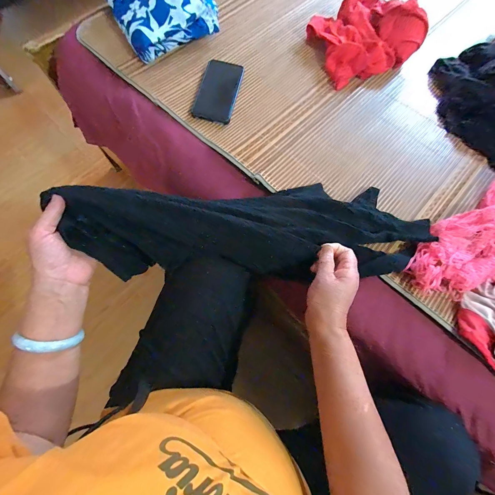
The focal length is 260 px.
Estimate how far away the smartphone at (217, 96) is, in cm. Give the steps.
Opposite edges: (226, 62), (209, 121)
Real span across the line of sight ≈ 12.7 cm
Span in pixels = √((226 - 209)² + (121 - 62)²) = 61 px
Depth = focal length · real span / span in pixels = 260 · 12.7 / 61 = 54.1 cm
